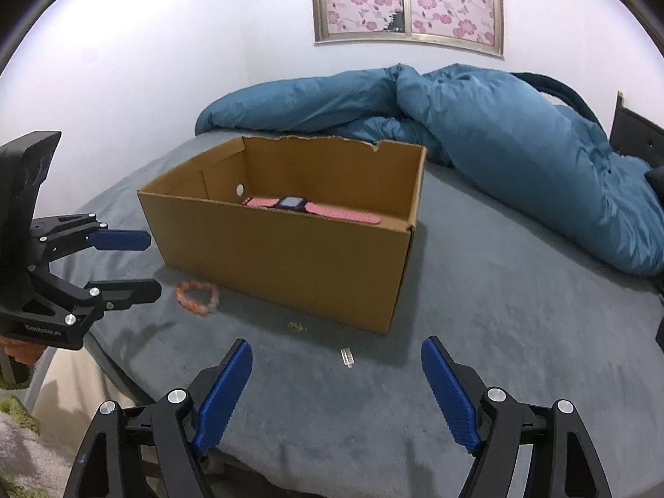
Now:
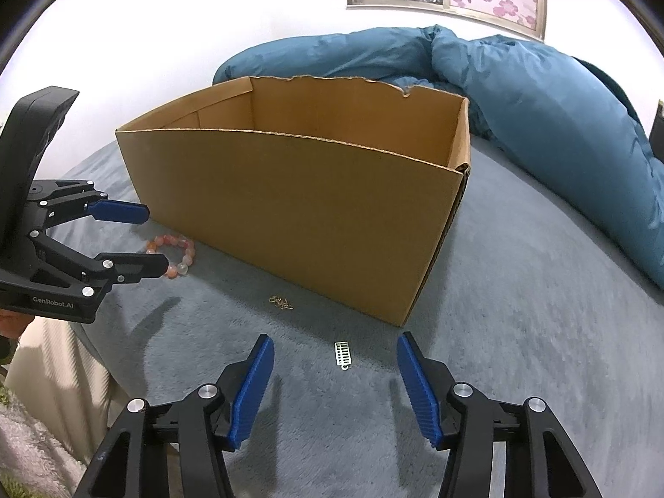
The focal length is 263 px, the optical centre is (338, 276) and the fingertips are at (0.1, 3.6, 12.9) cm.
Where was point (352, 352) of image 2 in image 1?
[354, 355]
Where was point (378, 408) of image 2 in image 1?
[377, 390]
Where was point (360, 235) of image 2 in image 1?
[349, 275]
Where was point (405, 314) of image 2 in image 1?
[388, 326]
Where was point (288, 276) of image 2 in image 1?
[300, 307]
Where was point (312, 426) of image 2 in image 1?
[333, 408]
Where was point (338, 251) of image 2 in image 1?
[336, 286]
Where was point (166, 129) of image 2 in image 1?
[181, 197]
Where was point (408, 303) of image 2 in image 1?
[388, 318]
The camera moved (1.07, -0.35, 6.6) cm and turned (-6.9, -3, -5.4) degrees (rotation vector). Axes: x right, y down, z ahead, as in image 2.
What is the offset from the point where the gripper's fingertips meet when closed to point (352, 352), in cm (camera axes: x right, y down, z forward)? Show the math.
In image 1: (354, 355)
Lens distortion: small
With the camera's turn undone = (354, 355) rotated by (6.9, 3, 5.4) degrees = (361, 324)
Parallax in y = 324 - 352 = -28 px
Pixels from centre = 324 - 276 = 48 px
Depth = (focal length * move down - pixels from centre * move ahead) / parallax = (263 * (-0.35) - 48 * 6.6) / (-28) = (-92.05 - 316.8) / (-28) = -408.85 / (-28) = 14.6 cm
Right of the camera = (x - centre x) * depth / focal length = (352 - 338) * 14.6 / 263 = 0.8 cm
Down from the camera = (y - centre y) * depth / focal length = (352 - 276) * 14.6 / 263 = 4.2 cm
From the fingertips = (right, down, depth) - fingertips = (0.8, 4.2, 14.6) - (0.1, 3.6, 12.9) = (0.7, 0.6, 1.7) cm
Between the fingers? maybe
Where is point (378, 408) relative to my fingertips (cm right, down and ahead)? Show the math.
In image 1: (377, 390)
Lens distortion: significant, but it mostly cancels in the depth
With the camera's turn undone = (377, 390) rotated by (6.9, 3, 5.4) degrees = (380, 358)
Parallax in y = 358 - 408 = -50 px
Pixels from centre = 358 - 276 = 82 px
Depth = (focal length * move down - pixels from centre * move ahead) / parallax = (263 * (-0.35) - 82 * 6.6) / (-50) = (-92.05 - 541.2) / (-50) = -633.25 / (-50) = 12.7 cm
Right of the camera ~ 2.2 cm
Down from the camera ~ 7.1 cm
From the fingertips = (right, down, depth) - fingertips = (2.2, 7.1, 12.7) - (0.1, 3.6, 12.9) = (2.1, 3.5, -0.2) cm
Between the fingers? no
